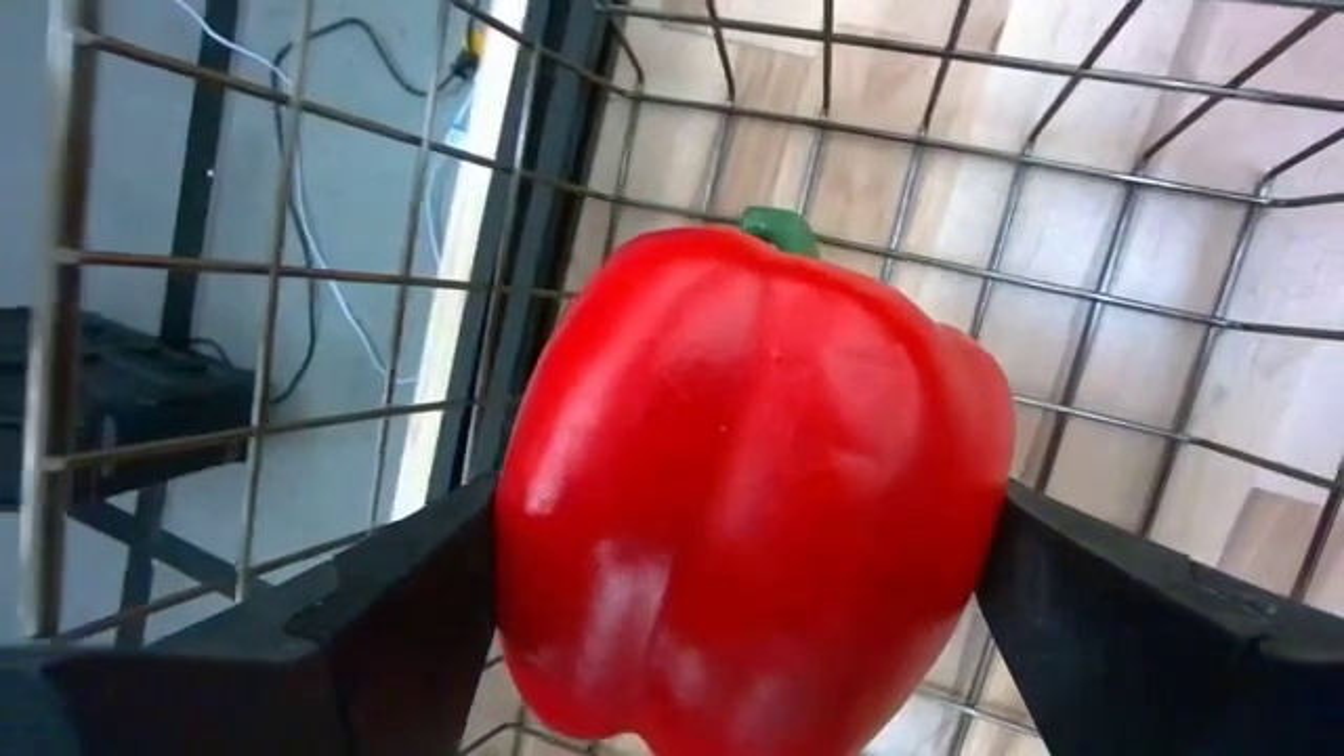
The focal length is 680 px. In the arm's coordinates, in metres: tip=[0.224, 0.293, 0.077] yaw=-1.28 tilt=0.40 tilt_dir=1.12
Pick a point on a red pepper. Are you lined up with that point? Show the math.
Red pepper: at (748, 494)
Going straight down, the gripper lands at: (740, 503)
Gap right in the picture ~ 0.006 m
Gap up in the picture ~ 0.007 m
Picture right, in the arm's axes = (cos(yaw), sin(yaw)) = (cos(-1.28), sin(-1.28)) = (0.287, -0.958)
Picture up, in the arm's axes = (-sin(yaw), cos(yaw)) = (0.958, 0.287)
Move = gap right * picture right + gap up * picture up = 0.006 * (0.287, -0.958) + 0.007 * (0.958, 0.287) = (0.008, -0.004) m
Target = tip + move = (0.224, 0.293) + (0.008, -0.004) = (0.232, 0.289) m
Length of the move = sqrt(0.008**2 + (-0.004)**2) = 0.009 m
Lined up (within 0.02 m)? 0.009 < 0.02, so yes
